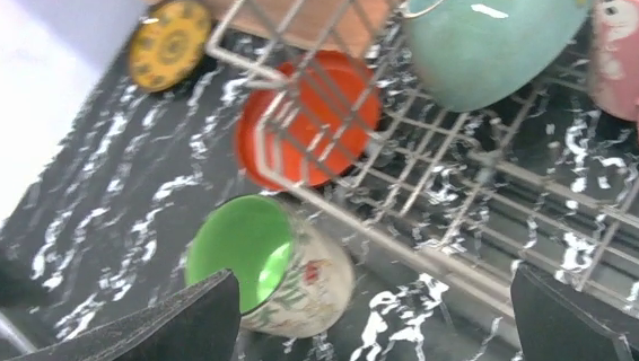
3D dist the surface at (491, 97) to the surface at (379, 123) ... 7 inches
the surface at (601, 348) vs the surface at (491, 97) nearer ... The surface at (601, 348)
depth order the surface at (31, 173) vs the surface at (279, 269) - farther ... The surface at (31, 173)
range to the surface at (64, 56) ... 31 inches
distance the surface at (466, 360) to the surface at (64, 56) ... 29 inches
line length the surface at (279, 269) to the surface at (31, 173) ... 19 inches
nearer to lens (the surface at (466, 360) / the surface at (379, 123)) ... The surface at (466, 360)
